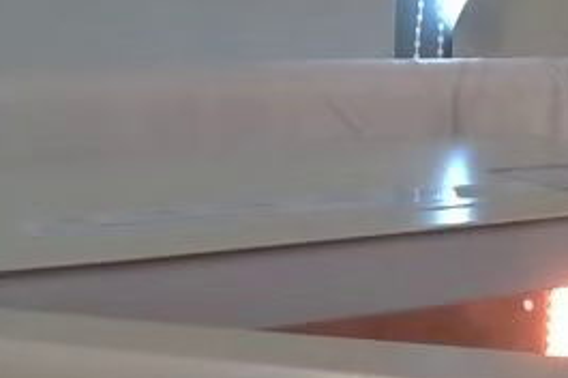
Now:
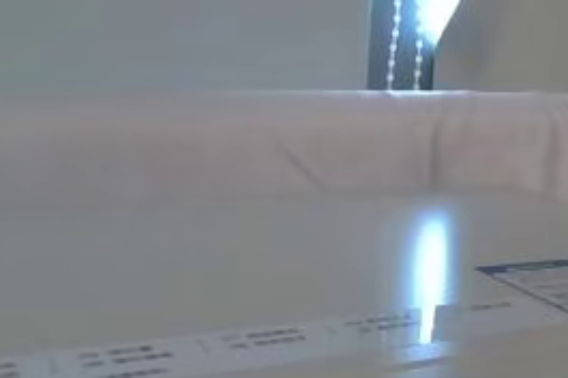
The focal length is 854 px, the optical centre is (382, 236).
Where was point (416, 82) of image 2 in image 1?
[439, 55]
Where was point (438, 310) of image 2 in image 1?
[456, 188]
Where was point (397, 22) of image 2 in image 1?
[421, 8]
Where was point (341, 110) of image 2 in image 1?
[377, 74]
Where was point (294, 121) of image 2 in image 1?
[340, 83]
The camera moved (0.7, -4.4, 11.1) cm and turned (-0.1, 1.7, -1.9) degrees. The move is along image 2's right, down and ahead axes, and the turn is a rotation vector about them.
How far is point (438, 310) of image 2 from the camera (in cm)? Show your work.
Match in image 1: (456, 188)
Lens distortion: small
Corrected for the turn = (456, 188) rotated by (0.1, -1.7, 1.9) degrees = (432, 189)
Disparity in y = 189 - 310 = -121 px
Pixels from centre = 189 - 236 = -47 px
Depth = (focal length * move down - pixels from centre * move ahead) / disparity = (854 * (-4.4) - (-47) * 11.1) / (-121) = (-3757.6 - (-521.7)) / (-121) = -3235.9 / (-121) = 26.7 cm
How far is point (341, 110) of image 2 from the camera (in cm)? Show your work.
Match in image 1: (377, 74)
Lens distortion: small
Corrected for the turn = (377, 74) rotated by (0.1, -1.7, 1.9) degrees = (357, 72)
Disparity in y = 72 - 110 = -38 px
Pixels from centre = 72 - 236 = -164 px
Depth = (focal length * move down - pixels from centre * move ahead) / disparity = (854 * (-4.4) - (-164) * 11.1) / (-38) = (-3757.6 - (-1820.4)) / (-38) = -1937.2 / (-38) = 51.0 cm
